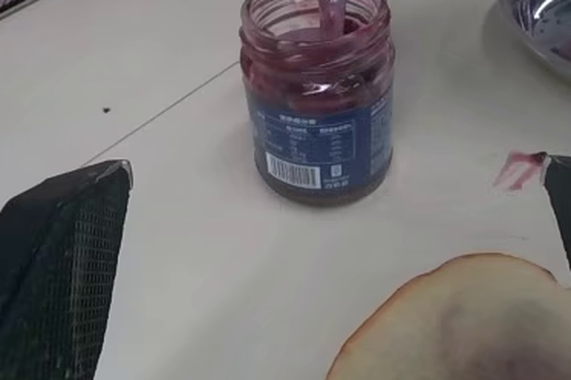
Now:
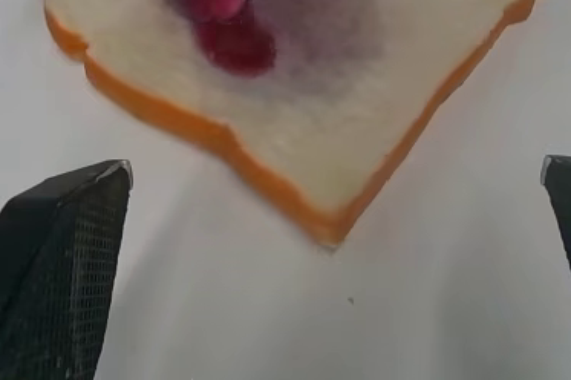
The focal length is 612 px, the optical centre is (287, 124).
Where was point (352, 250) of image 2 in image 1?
out of view
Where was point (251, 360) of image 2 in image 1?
out of view
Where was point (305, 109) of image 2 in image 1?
out of view
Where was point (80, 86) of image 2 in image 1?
out of view
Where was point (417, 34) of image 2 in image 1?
out of view
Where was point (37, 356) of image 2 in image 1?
on the gripper
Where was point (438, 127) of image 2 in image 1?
out of view
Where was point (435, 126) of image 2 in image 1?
out of view
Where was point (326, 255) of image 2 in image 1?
out of view
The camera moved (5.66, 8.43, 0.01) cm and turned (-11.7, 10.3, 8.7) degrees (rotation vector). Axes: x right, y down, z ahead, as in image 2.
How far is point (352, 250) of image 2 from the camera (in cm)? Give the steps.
Same point in image 1: out of view, so can't triangulate
Depth by eye ≈ 15.4 cm
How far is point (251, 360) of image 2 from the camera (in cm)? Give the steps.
Same point in image 1: out of view, so can't triangulate
Depth by eye ≈ 14.0 cm
